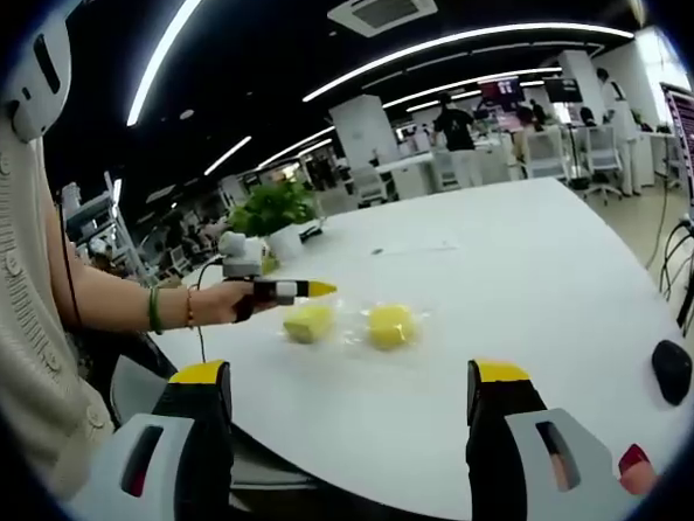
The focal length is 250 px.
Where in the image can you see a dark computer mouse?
(671, 369)

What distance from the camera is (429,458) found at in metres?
0.19

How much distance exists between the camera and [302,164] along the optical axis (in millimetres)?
5349

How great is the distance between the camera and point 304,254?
1005 millimetres

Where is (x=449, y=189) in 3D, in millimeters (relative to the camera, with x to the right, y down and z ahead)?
(1344, -927, 2967)

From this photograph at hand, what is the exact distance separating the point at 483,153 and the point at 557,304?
284.7 centimetres

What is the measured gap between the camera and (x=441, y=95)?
2303 millimetres

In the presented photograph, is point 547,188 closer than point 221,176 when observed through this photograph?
Yes

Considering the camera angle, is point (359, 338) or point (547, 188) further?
point (547, 188)

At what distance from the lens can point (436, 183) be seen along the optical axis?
3.22 m

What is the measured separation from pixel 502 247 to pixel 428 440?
45.9 centimetres

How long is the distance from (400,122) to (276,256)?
18.826 ft

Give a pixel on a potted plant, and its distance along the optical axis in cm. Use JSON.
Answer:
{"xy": [273, 210], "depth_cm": 92.4}

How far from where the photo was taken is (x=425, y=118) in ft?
16.74

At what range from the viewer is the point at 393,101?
511.1cm

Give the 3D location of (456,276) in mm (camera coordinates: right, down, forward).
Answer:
(227, 33, 479)

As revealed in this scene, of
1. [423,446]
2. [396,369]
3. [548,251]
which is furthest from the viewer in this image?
[548,251]

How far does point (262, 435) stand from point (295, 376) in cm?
12.4

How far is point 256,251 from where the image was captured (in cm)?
37.8
